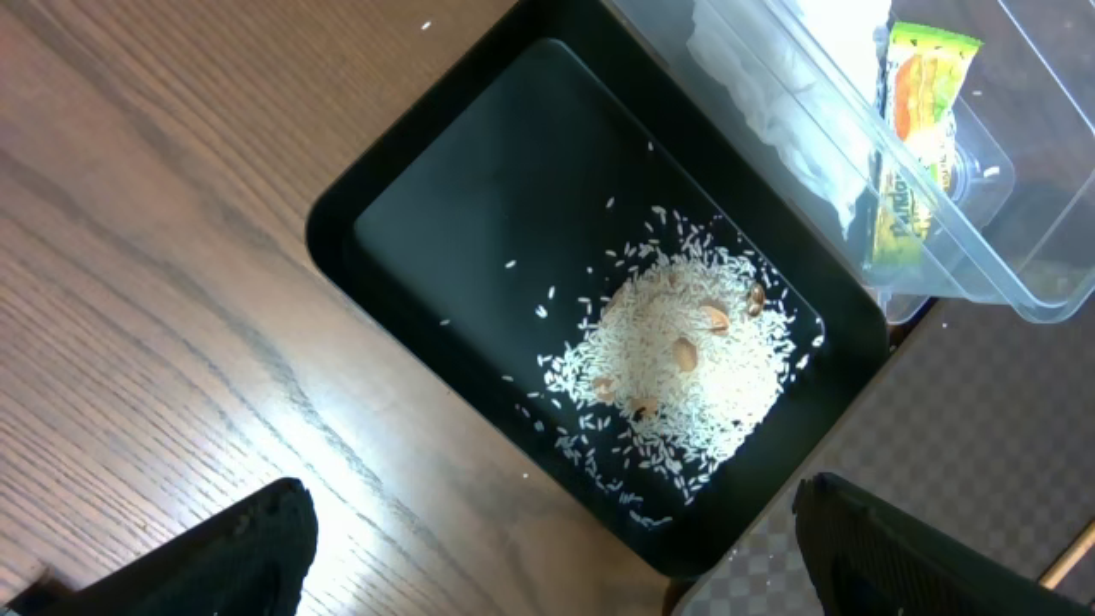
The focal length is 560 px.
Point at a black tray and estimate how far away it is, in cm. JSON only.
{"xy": [476, 190], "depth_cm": 30.2}
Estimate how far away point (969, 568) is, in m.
0.06
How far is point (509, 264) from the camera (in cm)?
30.6
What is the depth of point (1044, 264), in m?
0.27
